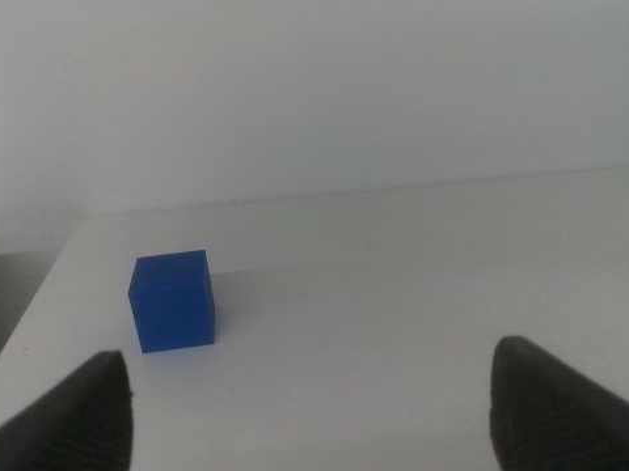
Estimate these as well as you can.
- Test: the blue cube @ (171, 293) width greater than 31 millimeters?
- yes
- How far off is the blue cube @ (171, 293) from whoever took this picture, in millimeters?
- 398 millimeters
